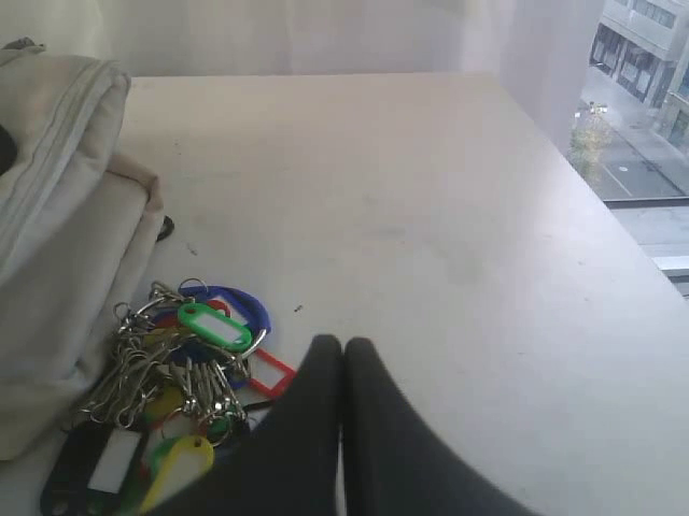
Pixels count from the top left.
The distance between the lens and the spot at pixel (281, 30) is 72 centimetres.
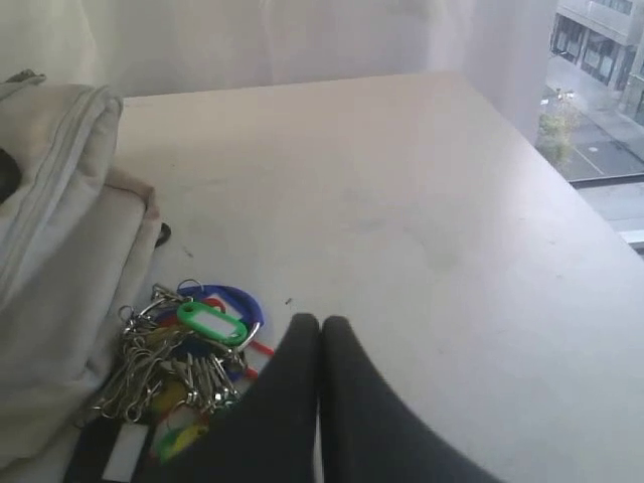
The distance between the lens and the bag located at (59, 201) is 25 centimetres.
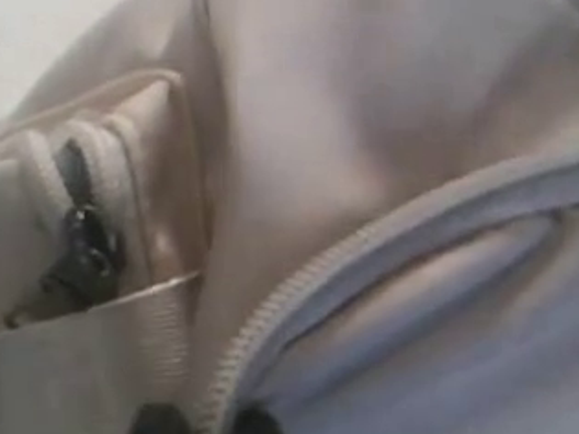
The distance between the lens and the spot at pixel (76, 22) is 31 centimetres.
